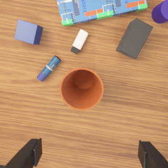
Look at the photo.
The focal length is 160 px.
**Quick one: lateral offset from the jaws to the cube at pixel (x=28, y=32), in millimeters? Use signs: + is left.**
125

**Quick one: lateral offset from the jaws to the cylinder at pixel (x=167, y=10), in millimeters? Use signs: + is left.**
-144

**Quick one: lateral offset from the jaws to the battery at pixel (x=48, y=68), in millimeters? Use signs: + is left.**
94

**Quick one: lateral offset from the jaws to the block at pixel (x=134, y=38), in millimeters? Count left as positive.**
-82

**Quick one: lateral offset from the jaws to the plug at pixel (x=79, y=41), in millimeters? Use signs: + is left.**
26

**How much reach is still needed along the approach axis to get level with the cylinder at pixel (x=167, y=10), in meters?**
0.202

